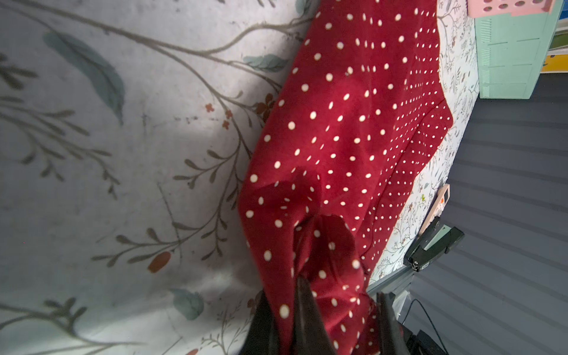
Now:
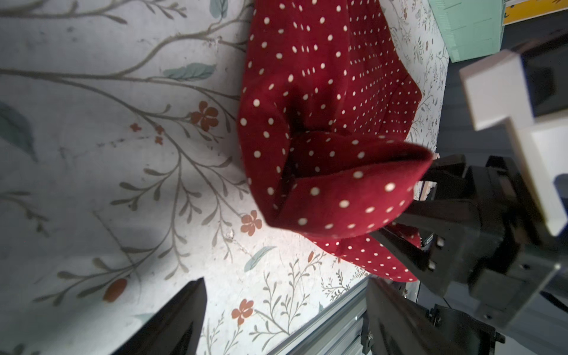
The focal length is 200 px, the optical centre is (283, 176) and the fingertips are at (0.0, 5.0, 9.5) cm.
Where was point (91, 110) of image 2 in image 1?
[176, 83]
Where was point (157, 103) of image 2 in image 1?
[232, 88]
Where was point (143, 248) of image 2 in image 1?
[190, 226]
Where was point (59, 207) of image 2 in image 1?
[131, 172]
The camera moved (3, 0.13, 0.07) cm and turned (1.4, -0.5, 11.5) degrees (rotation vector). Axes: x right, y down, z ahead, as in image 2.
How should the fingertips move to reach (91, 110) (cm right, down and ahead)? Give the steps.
In image 1: (176, 83)
Lens distortion: small
With the camera's turn undone = (176, 83) rotated by (-1.4, 0.5, -11.5) degrees = (164, 112)
Shift in x = 164 - 91 = 73 px
Pixels from centre = 164 - 283 = -119 px
Depth = (focal length * move right - pixels from centre * move ahead) / shift = (200 * 3 - (-119) * 0.07) / 73 = (600 - (-8.33)) / 73 = 608.33 / 73 = 8.3 cm
Right of the camera ~ -8.1 cm
Down from the camera ~ -2.6 cm
From the fingertips = (right, down, depth) - fingertips = (-8.1, -2.6, 8.3) - (0.0, 5.0, 9.5) = (-8.1, -7.6, -1.2) cm
Between the fingers? no
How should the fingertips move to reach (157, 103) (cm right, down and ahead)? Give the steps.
In image 1: (232, 88)
Lens distortion: small
With the camera's turn undone = (232, 88) rotated by (-1.4, 0.5, -11.5) degrees = (219, 106)
Shift in x = 219 - 157 = 62 px
Pixels from centre = 219 - 283 = -64 px
Depth = (focal length * move right - pixels from centre * move ahead) / shift = (200 * 3 - (-64) * 0.07) / 62 = (600 - (-4.48)) / 62 = 604.48 / 62 = 9.7 cm
Right of the camera ~ -6.2 cm
Down from the camera ~ -3.4 cm
From the fingertips = (right, down, depth) - fingertips = (-6.2, -3.4, 9.7) - (0.0, 5.0, 9.5) = (-6.2, -8.4, 0.2) cm
Between the fingers? no
